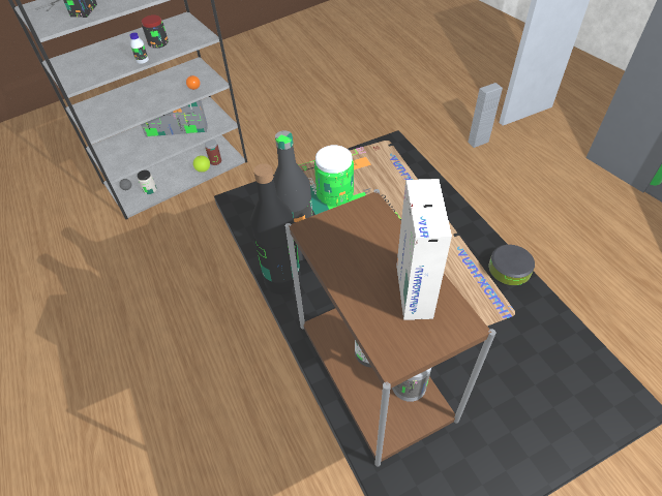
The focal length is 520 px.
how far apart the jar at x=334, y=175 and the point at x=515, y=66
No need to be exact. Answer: The distance is about 181 centimetres.
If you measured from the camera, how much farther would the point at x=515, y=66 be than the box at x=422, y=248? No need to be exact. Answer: I'd say 197 centimetres.
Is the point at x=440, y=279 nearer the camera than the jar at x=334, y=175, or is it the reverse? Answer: The point at x=440, y=279 is closer to the camera.
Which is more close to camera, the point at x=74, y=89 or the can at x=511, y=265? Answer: That would be the can at x=511, y=265.
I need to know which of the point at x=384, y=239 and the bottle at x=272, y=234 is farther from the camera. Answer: The bottle at x=272, y=234.
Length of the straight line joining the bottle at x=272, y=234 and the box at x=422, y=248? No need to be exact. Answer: I'd say 41 centimetres.
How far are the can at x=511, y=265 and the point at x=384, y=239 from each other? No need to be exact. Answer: The distance is about 40 centimetres.
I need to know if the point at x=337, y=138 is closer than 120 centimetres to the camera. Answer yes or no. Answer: no
